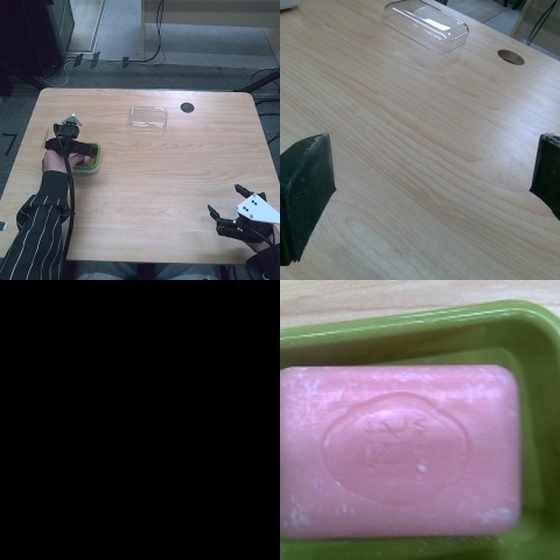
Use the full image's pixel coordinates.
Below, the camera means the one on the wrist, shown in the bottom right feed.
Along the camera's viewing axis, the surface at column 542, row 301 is 15.3 cm out.
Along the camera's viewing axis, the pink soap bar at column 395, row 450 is 10.0 cm out.
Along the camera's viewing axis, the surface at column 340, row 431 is 9.9 cm out.
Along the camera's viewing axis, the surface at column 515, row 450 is 10.6 cm out.
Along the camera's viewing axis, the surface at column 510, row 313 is 11.2 cm out.
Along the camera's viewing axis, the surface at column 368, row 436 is 10.0 cm out.
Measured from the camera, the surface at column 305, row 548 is 12.4 cm away.
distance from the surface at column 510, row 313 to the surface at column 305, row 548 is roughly 10.9 cm
